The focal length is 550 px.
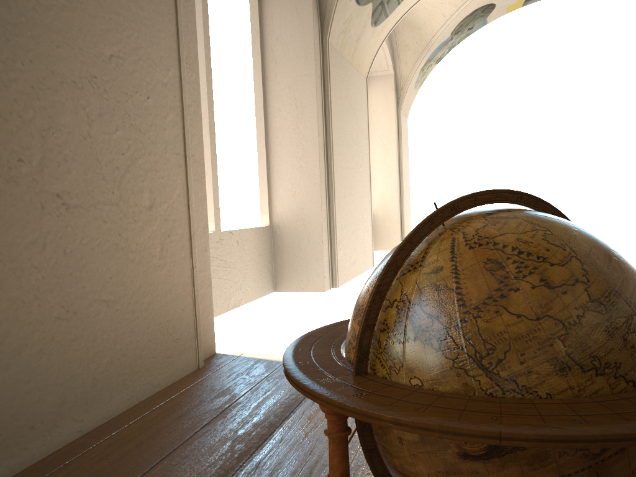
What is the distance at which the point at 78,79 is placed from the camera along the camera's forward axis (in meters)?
3.62

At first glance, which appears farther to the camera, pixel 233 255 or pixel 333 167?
pixel 333 167

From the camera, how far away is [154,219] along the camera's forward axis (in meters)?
4.41

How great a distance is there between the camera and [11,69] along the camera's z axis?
3112mm

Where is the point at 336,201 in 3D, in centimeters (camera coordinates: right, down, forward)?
(33, -84, 964)

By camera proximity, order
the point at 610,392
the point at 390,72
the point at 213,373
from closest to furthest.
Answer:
the point at 610,392, the point at 213,373, the point at 390,72

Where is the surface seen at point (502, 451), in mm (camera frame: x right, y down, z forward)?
(408, 447, 1220)

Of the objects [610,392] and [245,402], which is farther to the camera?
[245,402]

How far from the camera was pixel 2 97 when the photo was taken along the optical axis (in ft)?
10.00

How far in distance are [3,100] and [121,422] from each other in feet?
7.15

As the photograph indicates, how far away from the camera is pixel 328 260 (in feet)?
30.8

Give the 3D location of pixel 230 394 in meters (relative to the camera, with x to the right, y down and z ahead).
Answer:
(-0.68, 1.12, 4.26)

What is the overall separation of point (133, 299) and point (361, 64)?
882 cm

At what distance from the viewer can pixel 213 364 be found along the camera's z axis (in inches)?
202

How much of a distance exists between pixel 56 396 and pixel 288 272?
608 cm

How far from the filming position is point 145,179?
430 cm

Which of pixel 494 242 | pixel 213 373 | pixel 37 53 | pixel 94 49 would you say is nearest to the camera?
pixel 494 242

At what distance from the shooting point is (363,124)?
11.7 m

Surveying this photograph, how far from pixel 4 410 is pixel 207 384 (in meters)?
1.73

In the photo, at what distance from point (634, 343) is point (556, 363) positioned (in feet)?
0.67

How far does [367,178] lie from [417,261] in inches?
426

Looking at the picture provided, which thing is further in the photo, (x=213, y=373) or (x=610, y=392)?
(x=213, y=373)

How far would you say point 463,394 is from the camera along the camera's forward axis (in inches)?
48.7
